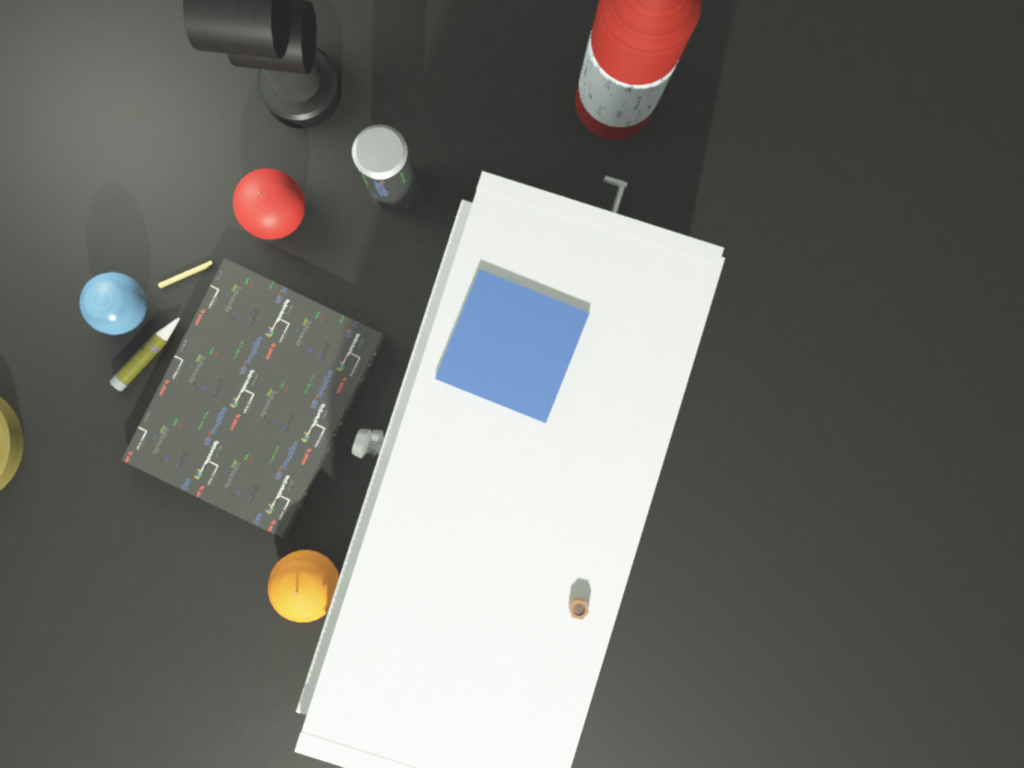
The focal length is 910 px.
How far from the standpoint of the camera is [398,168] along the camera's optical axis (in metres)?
0.873

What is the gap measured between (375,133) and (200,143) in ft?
0.824

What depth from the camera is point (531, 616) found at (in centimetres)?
77.9

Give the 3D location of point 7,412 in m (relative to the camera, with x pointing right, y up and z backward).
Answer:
(-0.534, -0.030, -0.961)

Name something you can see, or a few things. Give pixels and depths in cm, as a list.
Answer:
- nut (583, 613): 77.4 cm
- hex key (619, 192): 100.4 cm

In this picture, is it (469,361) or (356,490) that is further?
(356,490)

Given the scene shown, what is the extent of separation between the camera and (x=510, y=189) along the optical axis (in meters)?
0.800

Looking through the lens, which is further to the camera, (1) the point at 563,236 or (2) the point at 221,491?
(2) the point at 221,491

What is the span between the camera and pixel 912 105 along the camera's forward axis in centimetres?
102.4

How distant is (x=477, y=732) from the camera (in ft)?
2.534

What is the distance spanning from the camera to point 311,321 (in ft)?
3.188

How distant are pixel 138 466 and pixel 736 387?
0.648 metres

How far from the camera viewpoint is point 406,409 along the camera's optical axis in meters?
0.787

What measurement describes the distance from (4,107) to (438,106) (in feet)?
1.565

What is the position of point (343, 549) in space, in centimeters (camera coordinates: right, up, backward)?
(-18.2, -17.9, -98.0)

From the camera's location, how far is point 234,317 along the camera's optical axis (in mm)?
970

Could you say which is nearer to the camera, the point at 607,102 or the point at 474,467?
the point at 474,467

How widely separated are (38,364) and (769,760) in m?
0.898
